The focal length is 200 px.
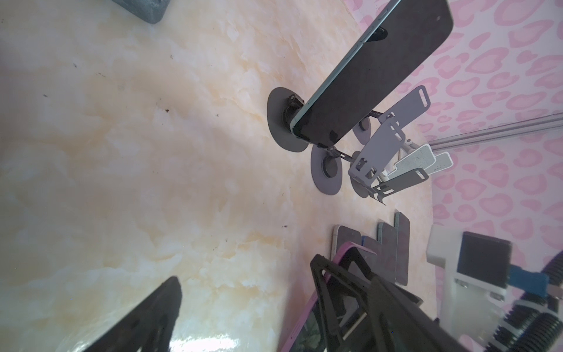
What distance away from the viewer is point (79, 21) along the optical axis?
0.14 metres

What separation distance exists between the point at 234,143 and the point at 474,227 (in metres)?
0.85

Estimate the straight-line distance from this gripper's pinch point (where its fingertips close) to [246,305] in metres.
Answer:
0.13

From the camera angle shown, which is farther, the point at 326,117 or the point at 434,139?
the point at 434,139

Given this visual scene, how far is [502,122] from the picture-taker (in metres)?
0.65

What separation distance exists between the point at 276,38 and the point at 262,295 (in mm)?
306

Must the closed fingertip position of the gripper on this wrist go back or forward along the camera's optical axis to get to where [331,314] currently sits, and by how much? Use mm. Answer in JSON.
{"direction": "forward", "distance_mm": 80}

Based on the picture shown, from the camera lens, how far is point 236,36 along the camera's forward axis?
0.23 metres

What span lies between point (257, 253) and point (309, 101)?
0.15 meters

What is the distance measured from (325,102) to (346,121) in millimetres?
43

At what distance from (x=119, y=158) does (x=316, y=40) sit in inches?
13.36

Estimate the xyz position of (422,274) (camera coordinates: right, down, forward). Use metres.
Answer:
(0.420, 0.259, 0.554)

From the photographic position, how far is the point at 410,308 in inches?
2.84

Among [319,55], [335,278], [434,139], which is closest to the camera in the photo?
[335,278]

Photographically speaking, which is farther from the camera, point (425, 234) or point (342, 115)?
point (425, 234)

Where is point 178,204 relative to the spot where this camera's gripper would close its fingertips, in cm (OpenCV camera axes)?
(-8.1, -2.8, 7.5)

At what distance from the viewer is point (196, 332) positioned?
0.17 meters

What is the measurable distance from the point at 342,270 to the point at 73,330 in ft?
0.68

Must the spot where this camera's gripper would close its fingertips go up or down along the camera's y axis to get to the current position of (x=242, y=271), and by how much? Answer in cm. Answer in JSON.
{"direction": "down", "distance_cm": 4.0}

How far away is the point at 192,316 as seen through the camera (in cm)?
16.6

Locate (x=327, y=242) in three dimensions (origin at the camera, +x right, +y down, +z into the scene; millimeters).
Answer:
(81, 93, 295)

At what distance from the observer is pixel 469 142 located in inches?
28.05

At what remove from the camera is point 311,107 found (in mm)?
187

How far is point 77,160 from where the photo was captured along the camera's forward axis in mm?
132

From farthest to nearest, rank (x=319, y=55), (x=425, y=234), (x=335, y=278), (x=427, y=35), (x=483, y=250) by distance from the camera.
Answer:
1. (x=425, y=234)
2. (x=319, y=55)
3. (x=335, y=278)
4. (x=427, y=35)
5. (x=483, y=250)

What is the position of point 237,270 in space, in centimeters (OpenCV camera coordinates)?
(-3.6, 8.8, 19.7)

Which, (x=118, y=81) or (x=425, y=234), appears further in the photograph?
(x=425, y=234)
